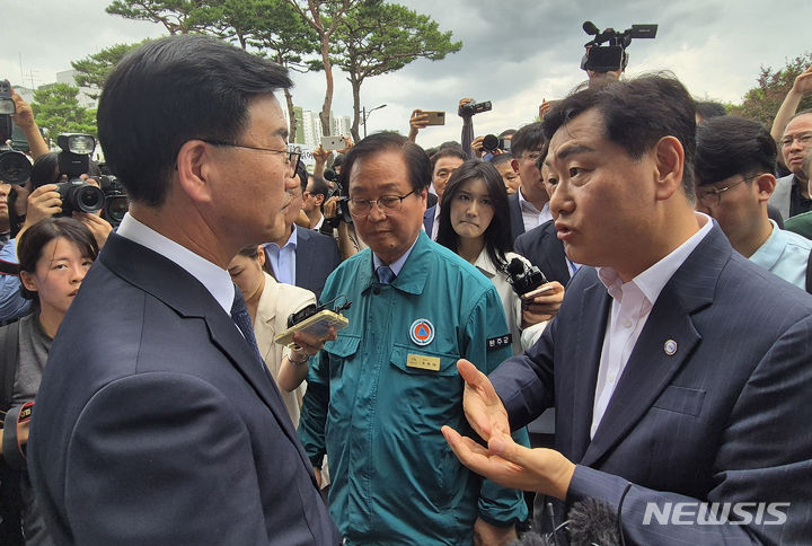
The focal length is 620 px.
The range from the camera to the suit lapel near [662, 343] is 795 millimetres.
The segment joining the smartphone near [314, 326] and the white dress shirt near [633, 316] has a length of 541 millimetres.
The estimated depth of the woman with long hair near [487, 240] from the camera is 1754 millimetres.
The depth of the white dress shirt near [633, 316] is 893 millimetres.
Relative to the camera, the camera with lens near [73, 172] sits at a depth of 1788 millimetres.
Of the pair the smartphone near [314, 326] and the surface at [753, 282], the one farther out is the smartphone near [314, 326].
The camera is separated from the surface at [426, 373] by 1140 millimetres.
